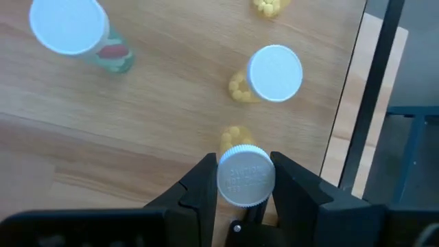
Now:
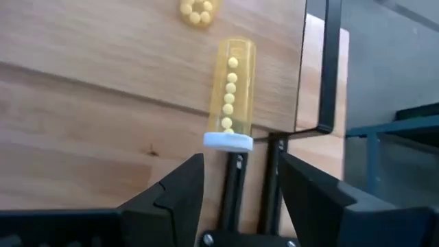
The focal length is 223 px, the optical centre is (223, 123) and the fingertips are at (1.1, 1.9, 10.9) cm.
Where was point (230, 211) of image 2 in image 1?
[257, 206]
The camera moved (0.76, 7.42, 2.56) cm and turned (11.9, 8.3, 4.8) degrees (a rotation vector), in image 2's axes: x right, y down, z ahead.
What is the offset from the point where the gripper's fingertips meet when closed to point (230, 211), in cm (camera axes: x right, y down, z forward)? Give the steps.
In image 1: (257, 206)
Lens distortion: small
Without the rotation = (257, 206) rotated by (-11.9, -8.3, -4.8) degrees = (236, 260)
Shift in y = 260 - 211 = 49 px
Pixels from centre = 260 - 123 = 137 px
Depth = (focal length · move down - pixels from centre · move ahead) / shift = (223 · 7.42 - 137 · 2.56) / 49 = (1654.66 - 350.72) / 49 = 1303.94 / 49 = 26.6 cm
Right of the camera = (x - centre x) · depth / focal length = (230 - 223) · 26.6 / 223 = 0.8 cm
Down from the camera = (y - centre y) · depth / focal length = (211 - 123) · 26.6 / 223 = 10.5 cm
Offset = (right, down, depth) - fingertips = (0.8, 10.5, 26.6) - (1.1, 1.9, 10.9) = (-0.3, 8.6, 15.7) cm
Between the fingers? no
